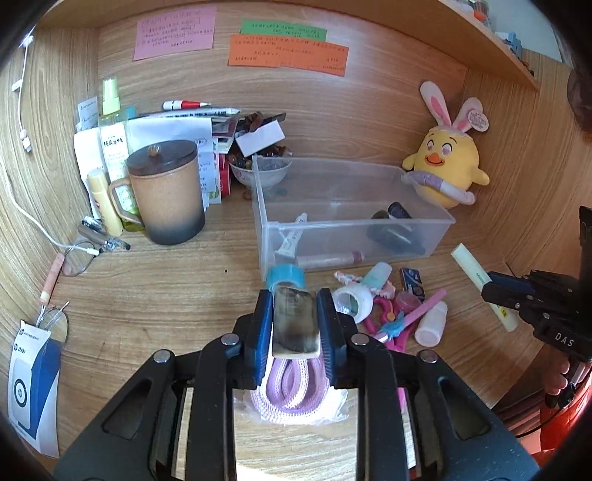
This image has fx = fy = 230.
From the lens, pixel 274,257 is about 22.5 centimeters away.
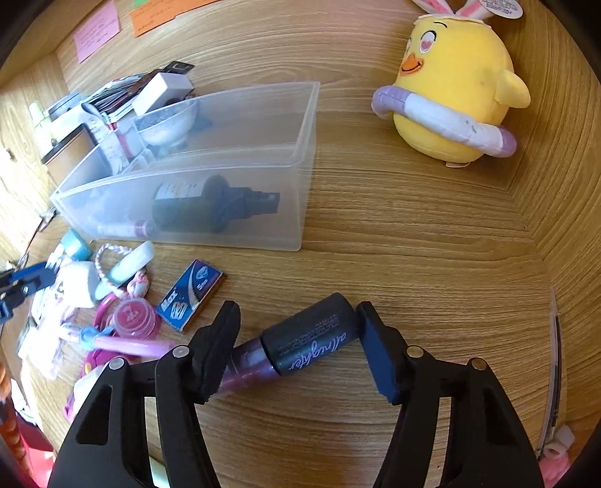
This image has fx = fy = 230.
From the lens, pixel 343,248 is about 15.4 centimeters away.
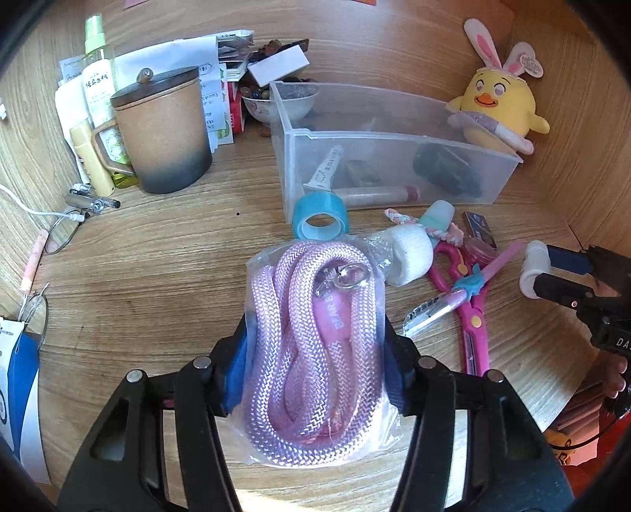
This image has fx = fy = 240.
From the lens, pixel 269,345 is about 9.8 centimeters away.
